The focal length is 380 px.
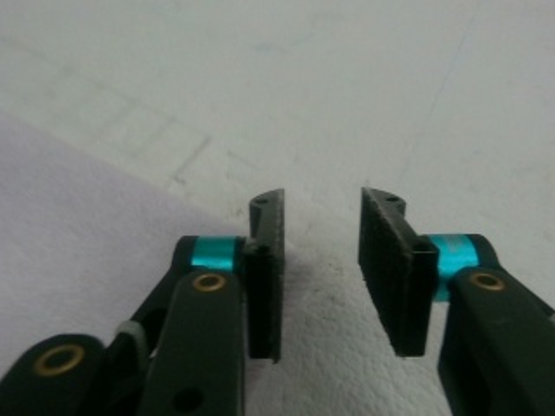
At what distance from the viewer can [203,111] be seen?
0.175 meters

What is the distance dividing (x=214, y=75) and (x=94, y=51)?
0.067 m

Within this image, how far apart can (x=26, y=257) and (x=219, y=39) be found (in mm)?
145

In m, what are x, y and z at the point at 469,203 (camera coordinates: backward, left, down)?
(-0.150, -0.077, -0.002)

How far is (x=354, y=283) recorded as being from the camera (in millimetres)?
130

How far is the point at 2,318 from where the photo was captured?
0.120 metres

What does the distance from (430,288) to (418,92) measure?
14.2cm

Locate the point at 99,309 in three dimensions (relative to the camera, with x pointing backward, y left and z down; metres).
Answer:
(-0.122, 0.057, 0.033)

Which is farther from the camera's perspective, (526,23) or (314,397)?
(526,23)

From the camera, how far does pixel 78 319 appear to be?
0.120m

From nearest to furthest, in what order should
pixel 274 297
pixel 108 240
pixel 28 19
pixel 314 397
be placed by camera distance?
1. pixel 274 297
2. pixel 314 397
3. pixel 108 240
4. pixel 28 19

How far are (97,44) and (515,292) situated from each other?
0.219 meters

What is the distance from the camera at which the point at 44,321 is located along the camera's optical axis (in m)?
0.120

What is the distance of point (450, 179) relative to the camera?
15.7cm

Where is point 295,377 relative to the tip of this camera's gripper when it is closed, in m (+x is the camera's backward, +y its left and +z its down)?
(0.000, 0.005, 0.044)

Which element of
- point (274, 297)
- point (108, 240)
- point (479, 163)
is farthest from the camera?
point (479, 163)

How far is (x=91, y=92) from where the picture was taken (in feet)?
0.591

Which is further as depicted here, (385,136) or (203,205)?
(385,136)

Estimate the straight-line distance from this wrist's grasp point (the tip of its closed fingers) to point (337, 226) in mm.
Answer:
32

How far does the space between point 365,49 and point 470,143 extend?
7.9cm

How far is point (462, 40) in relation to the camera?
0.700ft

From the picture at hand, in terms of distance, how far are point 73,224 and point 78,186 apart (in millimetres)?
18

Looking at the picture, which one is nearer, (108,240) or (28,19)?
(108,240)

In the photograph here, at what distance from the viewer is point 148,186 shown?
5.93 inches

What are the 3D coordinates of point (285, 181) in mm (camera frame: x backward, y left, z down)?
(-153, -3, -11)

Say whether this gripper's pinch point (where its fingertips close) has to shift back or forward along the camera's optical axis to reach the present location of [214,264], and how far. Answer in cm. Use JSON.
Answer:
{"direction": "back", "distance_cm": 3.3}

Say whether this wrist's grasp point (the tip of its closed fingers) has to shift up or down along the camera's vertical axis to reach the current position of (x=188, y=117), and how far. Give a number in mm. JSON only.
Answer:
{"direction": "up", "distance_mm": 48}
